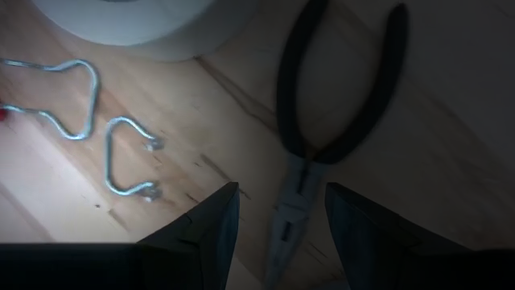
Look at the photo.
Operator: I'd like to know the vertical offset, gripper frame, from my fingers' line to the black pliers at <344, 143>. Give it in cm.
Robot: up by 1.3 cm
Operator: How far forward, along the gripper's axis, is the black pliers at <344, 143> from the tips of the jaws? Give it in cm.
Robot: 2.2 cm
